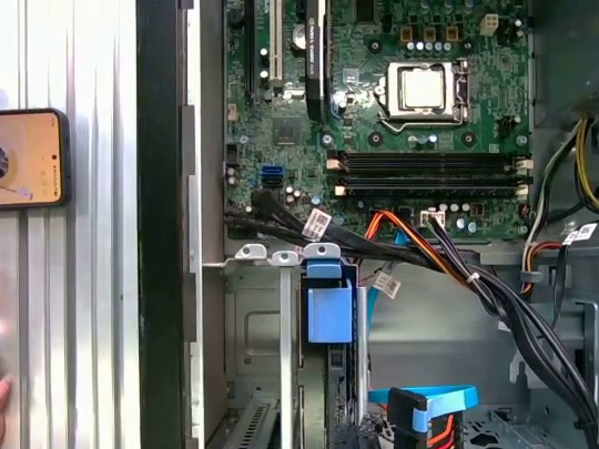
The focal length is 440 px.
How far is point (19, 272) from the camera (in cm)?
36.5
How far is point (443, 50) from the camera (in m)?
0.35
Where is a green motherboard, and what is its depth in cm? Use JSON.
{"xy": [359, 157], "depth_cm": 34.4}
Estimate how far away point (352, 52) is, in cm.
35.0
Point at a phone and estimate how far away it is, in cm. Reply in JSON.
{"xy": [22, 144], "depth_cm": 35.0}
